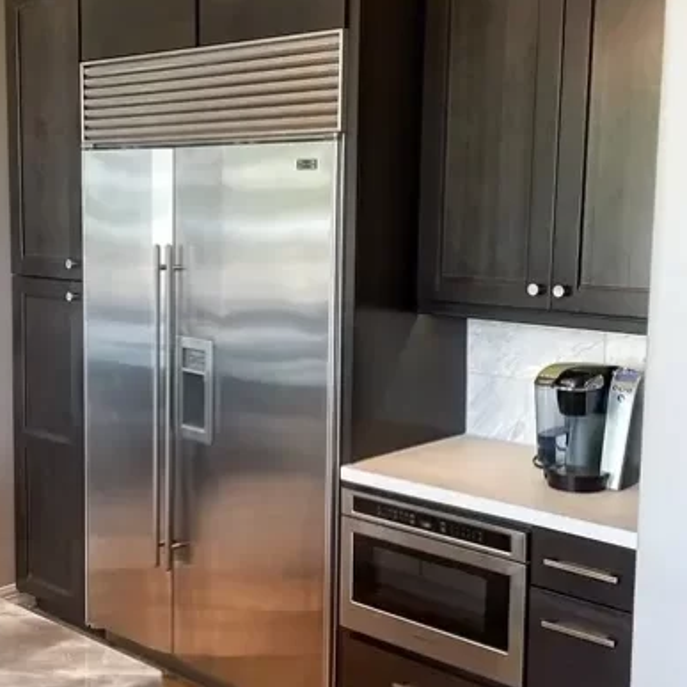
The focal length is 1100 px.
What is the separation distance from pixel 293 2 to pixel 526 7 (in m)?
0.62

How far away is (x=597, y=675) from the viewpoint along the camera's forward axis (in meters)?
2.55

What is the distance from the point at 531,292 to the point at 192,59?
1.22 m

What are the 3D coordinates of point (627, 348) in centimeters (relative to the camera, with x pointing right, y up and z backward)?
(78, -1, -306)

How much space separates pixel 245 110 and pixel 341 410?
2.89ft

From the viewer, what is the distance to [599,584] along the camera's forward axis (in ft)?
8.28

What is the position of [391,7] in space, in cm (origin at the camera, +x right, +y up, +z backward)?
(13, 89, -290)

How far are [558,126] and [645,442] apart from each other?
3.02 ft

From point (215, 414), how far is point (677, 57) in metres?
1.71

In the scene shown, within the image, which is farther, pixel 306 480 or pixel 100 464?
pixel 100 464

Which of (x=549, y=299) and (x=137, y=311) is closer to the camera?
(x=549, y=299)

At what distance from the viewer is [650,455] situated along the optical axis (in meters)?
2.22

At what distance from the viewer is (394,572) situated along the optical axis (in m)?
2.92

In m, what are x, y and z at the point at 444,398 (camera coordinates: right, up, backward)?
(0.30, -0.16, -3.28)

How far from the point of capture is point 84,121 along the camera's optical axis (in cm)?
360

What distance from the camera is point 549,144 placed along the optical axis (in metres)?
2.79

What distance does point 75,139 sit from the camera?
12.1 feet

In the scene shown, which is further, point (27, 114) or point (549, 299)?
point (27, 114)

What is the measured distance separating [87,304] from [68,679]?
2174 millimetres

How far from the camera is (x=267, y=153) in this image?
3.02 m

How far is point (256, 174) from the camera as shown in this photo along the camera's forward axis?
10.0ft
